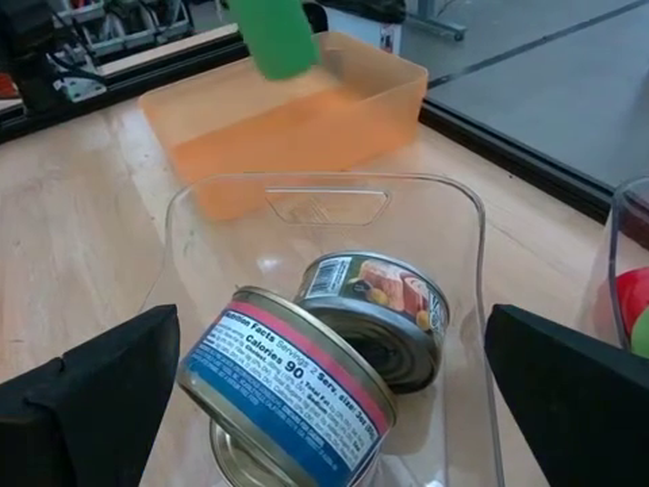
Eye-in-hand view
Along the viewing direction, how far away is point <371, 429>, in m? Looks like 0.15m.
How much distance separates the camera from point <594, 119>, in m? Maybe 2.05m.
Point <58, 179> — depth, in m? About 0.49m.
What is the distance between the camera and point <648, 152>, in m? Looks like 1.84m.
